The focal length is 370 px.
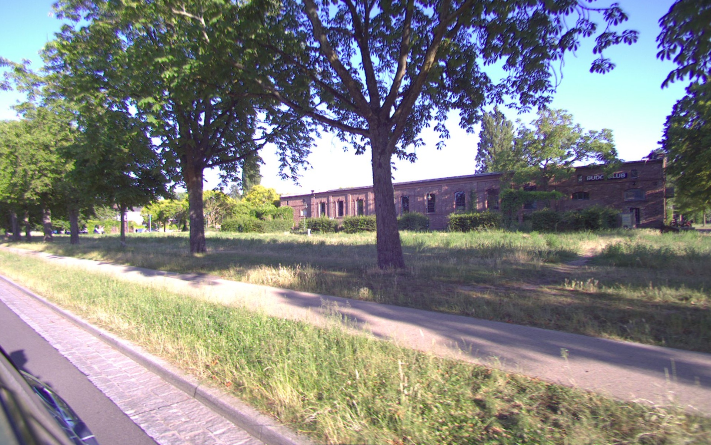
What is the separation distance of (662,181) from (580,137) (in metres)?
8.02

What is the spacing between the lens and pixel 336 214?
62.3m

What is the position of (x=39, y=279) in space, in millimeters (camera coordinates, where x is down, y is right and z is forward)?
(1715, -9357, 11144)

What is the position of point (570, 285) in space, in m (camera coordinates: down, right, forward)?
(1.16, 4.11, 6.88)

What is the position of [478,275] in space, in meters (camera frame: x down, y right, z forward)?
(1.14, 2.79, 7.98)

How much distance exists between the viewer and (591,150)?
110ft

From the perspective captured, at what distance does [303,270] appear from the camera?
957 centimetres

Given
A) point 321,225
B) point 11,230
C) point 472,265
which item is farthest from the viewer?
point 11,230

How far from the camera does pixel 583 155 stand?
36.1m

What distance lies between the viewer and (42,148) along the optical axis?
25065mm

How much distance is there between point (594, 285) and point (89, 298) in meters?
9.70

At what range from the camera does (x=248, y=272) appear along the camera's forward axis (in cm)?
1043

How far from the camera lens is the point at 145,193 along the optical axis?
22.5m

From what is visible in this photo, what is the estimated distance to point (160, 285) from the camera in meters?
9.61

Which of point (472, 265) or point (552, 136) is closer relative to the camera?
point (472, 265)

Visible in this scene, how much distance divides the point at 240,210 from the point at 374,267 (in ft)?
206

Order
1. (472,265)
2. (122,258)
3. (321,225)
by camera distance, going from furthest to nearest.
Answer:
(321,225) > (122,258) > (472,265)

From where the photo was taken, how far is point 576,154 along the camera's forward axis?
36.8m

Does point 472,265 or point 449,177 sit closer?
point 472,265

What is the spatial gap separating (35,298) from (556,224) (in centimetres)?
3006

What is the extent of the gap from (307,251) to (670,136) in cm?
2476

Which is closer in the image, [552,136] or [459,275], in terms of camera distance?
[459,275]

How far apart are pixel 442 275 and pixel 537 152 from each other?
116 feet
